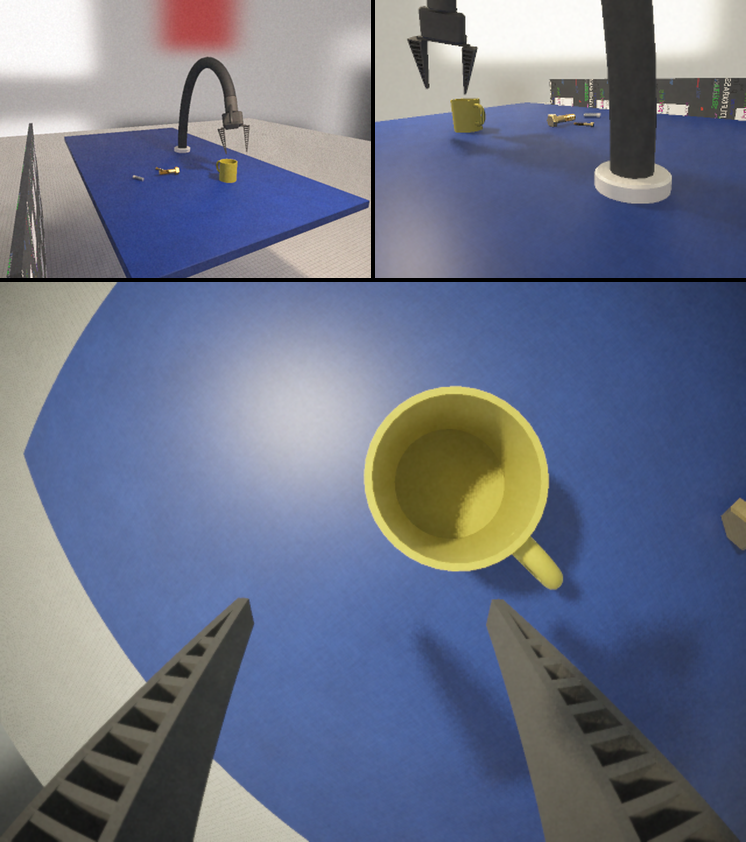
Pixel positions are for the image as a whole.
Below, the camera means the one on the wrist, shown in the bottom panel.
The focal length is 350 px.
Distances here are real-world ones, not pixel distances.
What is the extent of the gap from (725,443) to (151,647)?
50.2 cm

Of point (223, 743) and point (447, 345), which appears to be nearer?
point (447, 345)

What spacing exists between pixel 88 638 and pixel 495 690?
1.603m

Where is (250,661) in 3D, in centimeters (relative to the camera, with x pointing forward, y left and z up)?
(25.1, 9.4, -7.6)

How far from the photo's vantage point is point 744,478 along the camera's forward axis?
0.511 feet

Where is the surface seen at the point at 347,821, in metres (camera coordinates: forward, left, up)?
(0.272, 0.024, -0.245)

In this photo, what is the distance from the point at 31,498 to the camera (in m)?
1.086

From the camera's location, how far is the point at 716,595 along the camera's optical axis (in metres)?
0.177

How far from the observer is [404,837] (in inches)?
10.45

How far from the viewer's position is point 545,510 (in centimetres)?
19.4

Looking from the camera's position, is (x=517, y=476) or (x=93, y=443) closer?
(x=517, y=476)

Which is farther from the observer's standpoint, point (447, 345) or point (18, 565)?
point (18, 565)

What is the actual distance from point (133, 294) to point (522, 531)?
0.382m

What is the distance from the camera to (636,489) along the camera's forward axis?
18.0 centimetres

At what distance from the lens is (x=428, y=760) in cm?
24.2

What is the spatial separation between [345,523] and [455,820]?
0.271m

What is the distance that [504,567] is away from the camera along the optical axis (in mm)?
206
